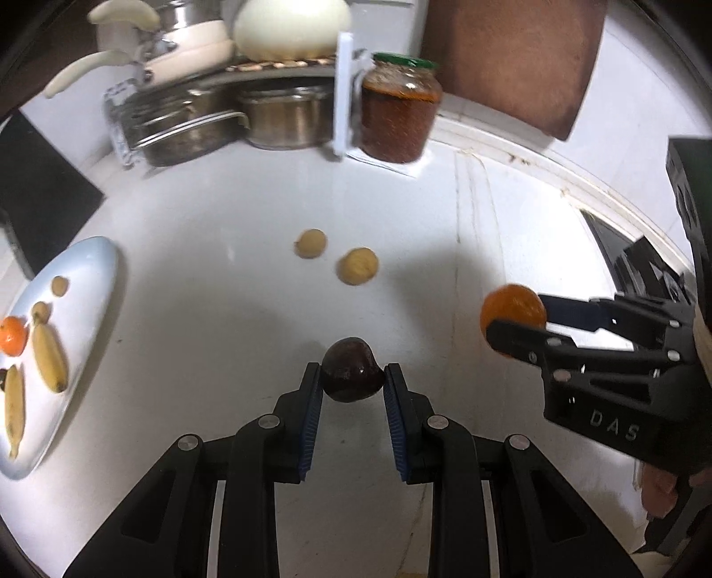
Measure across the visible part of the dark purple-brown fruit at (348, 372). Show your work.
Actual span: about 2.6 cm
Edges: (333, 344), (363, 398)
Apparent span = sqrt((363 - 333)^2 + (398 - 344)^2) = 62 px
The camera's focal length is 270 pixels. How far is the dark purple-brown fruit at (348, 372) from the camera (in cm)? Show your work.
Distance = focal length * actual span / apparent span = 270 * 2.6 / 62 = 11.3 cm
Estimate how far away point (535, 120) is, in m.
0.28
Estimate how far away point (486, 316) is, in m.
0.15
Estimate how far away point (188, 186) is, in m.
0.28
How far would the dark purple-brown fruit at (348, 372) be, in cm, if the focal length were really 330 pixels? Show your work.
Distance = focal length * actual span / apparent span = 330 * 2.6 / 62 = 13.8 cm
